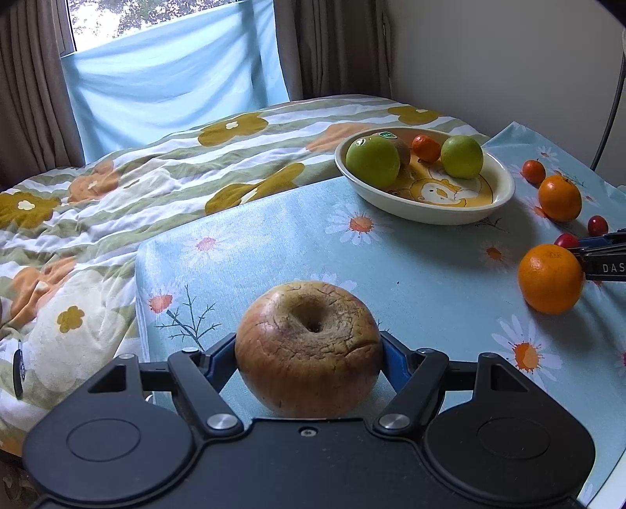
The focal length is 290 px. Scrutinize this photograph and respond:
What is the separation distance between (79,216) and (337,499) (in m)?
1.020

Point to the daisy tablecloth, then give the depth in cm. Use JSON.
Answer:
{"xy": [411, 266], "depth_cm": 22.3}

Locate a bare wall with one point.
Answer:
(508,58)

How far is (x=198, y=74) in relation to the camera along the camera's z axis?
1.141 m

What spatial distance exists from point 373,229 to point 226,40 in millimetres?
1467

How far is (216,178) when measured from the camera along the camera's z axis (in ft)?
2.463

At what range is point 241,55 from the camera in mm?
1169

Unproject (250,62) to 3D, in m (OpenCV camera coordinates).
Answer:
(-0.299, -1.091, 1.216)

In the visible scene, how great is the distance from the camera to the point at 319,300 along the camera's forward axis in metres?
0.128

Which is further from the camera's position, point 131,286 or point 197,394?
point 131,286

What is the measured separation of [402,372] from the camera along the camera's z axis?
10.1cm

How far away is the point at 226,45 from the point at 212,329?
1518 millimetres

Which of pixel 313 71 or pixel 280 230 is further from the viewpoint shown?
pixel 313 71

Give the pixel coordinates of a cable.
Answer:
(614, 104)

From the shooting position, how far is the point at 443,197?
0.902ft

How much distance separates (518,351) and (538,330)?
29 mm

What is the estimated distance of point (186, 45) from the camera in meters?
1.013

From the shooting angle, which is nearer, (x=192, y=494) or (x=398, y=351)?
(x=192, y=494)

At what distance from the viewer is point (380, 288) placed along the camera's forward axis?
0.212 meters

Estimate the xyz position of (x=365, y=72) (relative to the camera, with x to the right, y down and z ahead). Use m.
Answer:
(0.308, -1.075, 1.289)

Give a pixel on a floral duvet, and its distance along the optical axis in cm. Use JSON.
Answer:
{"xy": [137, 176], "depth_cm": 82.3}
